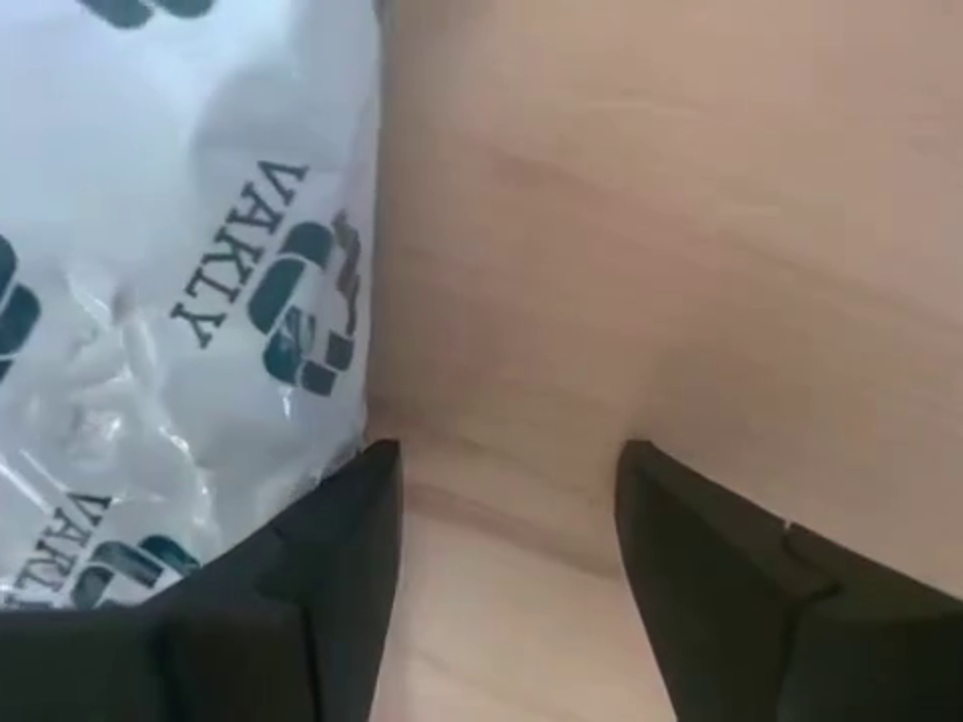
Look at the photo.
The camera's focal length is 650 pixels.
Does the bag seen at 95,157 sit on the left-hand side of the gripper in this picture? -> Yes.
